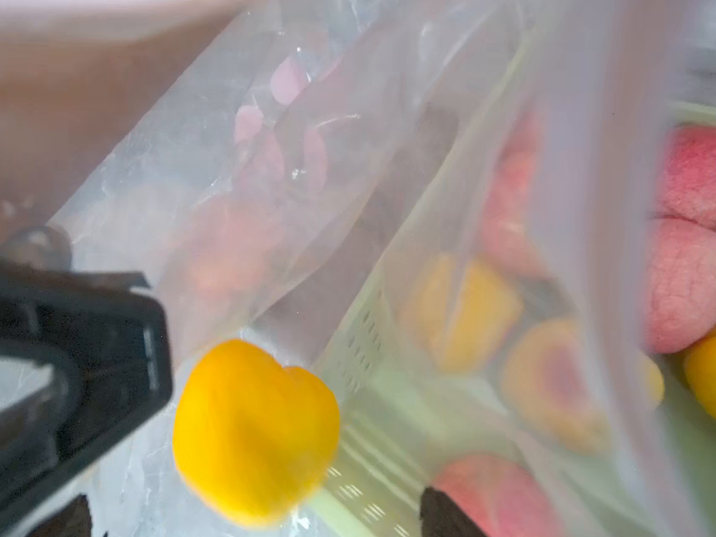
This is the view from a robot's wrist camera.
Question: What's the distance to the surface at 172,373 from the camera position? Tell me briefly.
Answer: 2.2 in.

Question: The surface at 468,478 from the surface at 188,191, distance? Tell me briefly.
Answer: About 12.6 in, straight-line.

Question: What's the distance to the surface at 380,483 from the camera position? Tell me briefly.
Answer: Around 10.5 in.

